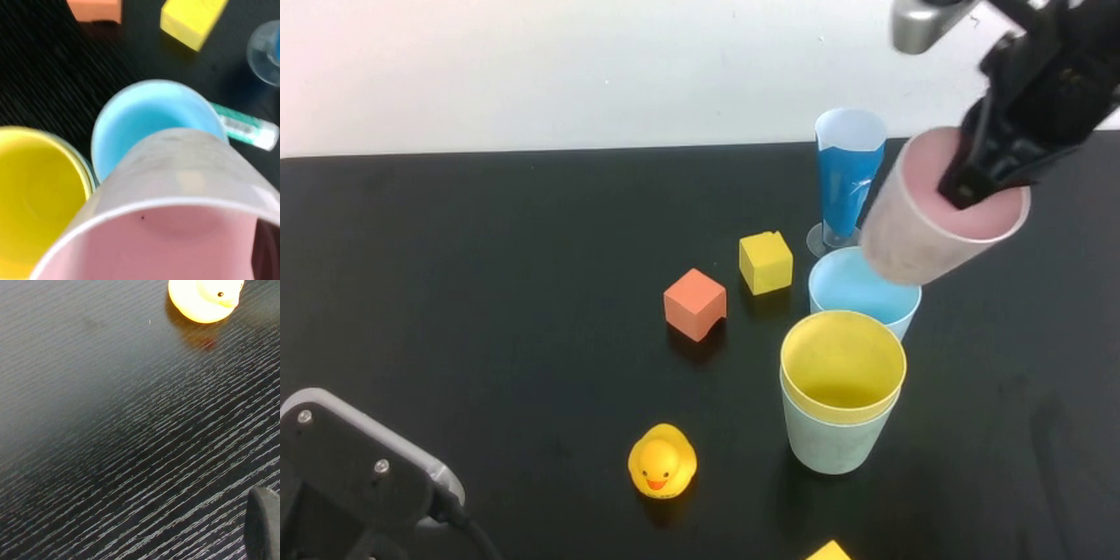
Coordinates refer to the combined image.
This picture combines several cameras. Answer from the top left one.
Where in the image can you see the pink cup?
[180, 221]

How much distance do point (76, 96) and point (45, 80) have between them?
2.8 cm

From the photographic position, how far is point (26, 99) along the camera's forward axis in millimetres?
281

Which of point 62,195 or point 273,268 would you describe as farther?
point 62,195

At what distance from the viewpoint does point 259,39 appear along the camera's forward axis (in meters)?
0.28

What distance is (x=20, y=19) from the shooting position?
0.940 feet

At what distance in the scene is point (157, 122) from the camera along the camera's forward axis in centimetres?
26.5

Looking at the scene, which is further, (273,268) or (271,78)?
(271,78)

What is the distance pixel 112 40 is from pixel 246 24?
0.358ft

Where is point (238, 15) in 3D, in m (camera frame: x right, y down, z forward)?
(0.079, -0.101, 0.288)

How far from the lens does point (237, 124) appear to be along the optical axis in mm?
274

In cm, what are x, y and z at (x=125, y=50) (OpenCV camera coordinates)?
(-1.2, -7.3, 28.5)

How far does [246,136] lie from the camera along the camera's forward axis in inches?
10.79

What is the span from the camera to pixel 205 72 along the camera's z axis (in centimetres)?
28.6

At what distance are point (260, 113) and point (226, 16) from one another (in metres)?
0.08

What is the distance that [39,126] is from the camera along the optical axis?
11.04 inches

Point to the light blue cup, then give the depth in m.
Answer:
(151,125), 0.265 m

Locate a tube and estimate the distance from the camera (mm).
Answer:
(247, 129), 274 mm

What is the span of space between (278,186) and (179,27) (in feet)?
0.48

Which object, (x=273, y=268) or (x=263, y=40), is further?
(x=263, y=40)
